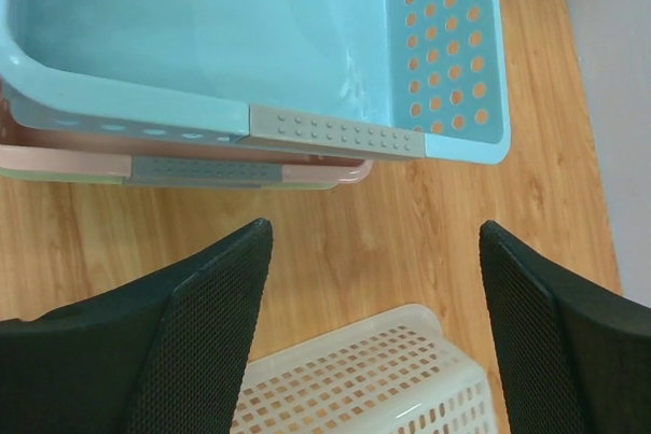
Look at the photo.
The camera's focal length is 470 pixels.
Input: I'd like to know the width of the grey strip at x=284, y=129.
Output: 1.3cm.
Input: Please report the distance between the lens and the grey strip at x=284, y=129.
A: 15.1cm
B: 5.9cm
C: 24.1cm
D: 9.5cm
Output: A
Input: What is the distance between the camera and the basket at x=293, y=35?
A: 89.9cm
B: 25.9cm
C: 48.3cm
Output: B
